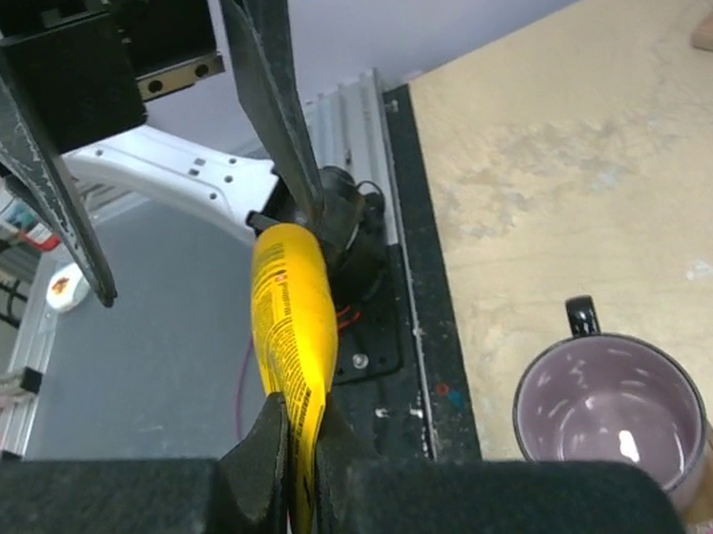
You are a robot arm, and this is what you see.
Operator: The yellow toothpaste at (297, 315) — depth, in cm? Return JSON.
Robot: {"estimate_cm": 15.6}
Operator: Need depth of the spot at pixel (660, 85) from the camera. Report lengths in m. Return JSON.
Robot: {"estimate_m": 0.517}
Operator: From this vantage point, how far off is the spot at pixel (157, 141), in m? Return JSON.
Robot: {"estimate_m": 0.476}
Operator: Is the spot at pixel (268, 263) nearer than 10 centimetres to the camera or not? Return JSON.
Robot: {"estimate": false}
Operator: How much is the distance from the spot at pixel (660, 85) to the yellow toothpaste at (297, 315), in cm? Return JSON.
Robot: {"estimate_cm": 48.7}
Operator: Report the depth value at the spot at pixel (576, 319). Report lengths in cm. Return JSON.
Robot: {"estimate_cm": 34.1}
